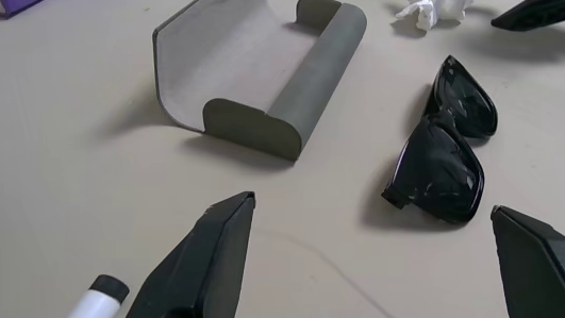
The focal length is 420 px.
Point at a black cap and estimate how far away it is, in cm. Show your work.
Position in the image: (106, 285)
Edge pixels: (95, 280), (127, 295)
Apparent span = √((127 - 95)² + (295 - 280)²) = 35 px
True span ≈ 1.3 cm
Depth = focal length · true span / apparent span = 420 · 1.3 / 35 = 15.6 cm
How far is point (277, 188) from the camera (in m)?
0.224
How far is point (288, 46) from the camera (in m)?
0.315
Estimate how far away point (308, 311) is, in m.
0.181
